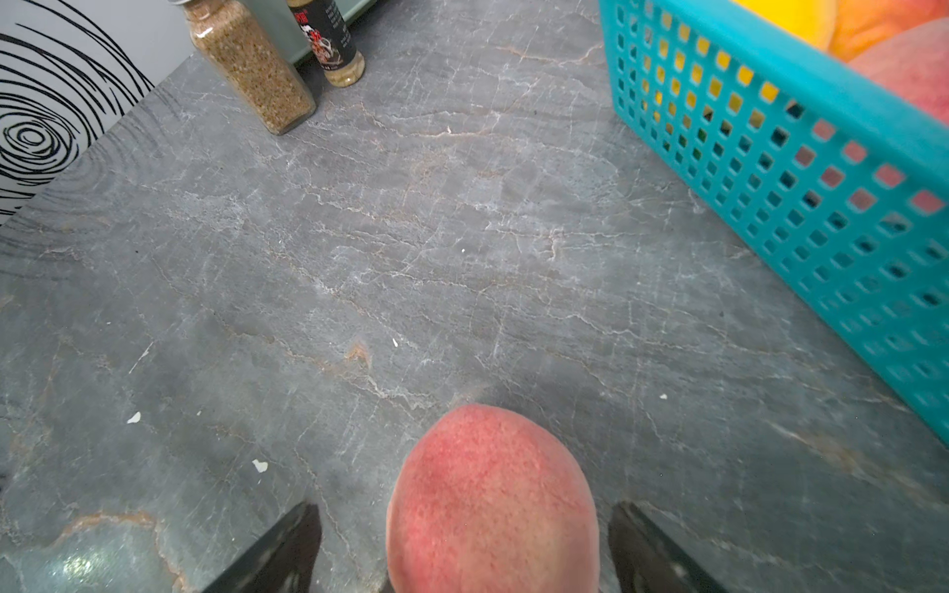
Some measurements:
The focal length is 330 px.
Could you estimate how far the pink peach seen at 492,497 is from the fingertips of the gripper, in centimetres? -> 1.4 cm.
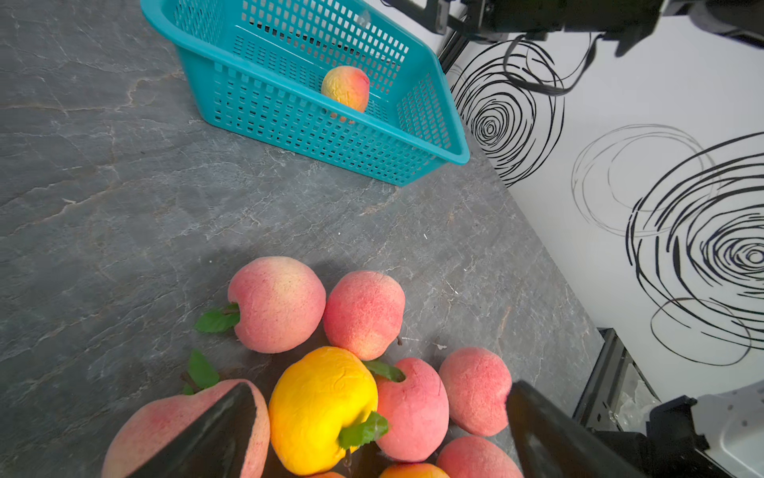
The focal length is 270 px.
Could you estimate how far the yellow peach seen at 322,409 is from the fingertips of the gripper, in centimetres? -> 10.6 cm.
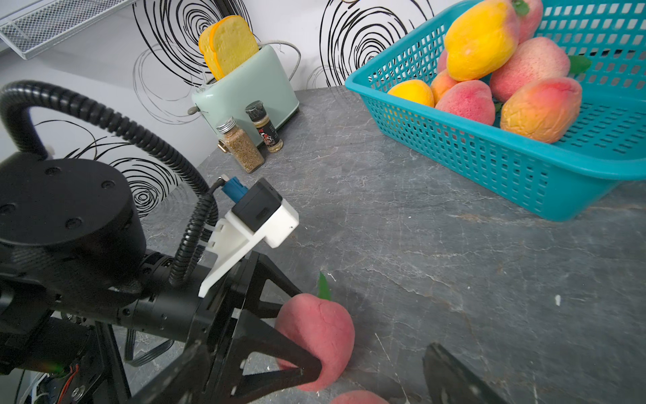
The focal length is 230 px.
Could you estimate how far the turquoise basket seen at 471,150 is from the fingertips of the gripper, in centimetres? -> 24.0 cm.
